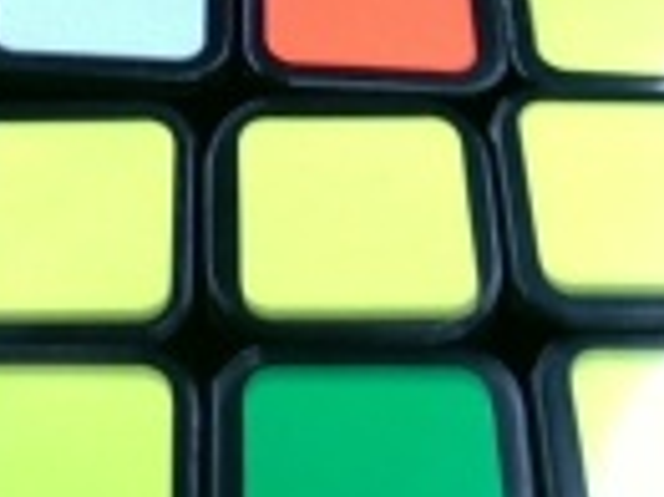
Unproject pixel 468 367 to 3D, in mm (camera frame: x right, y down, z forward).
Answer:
(9, 8, 73)

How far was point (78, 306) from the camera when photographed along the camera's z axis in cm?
7.3

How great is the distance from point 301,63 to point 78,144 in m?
0.017

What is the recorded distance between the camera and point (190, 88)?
0.082 m

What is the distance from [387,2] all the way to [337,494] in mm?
39

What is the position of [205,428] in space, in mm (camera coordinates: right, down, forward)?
(-8, 12, 69)

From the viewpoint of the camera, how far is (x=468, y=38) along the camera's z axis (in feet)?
0.282

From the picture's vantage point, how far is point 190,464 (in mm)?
67

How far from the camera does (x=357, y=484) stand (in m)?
0.068

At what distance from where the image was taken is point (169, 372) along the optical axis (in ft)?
0.233

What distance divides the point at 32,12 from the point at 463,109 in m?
0.032

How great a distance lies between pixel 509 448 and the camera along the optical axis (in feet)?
0.231

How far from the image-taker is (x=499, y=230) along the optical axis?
7.9 centimetres

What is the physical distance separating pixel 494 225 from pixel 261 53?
21 mm

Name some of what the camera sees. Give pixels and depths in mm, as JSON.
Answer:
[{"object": "cube", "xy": [352, 357], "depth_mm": 73}]
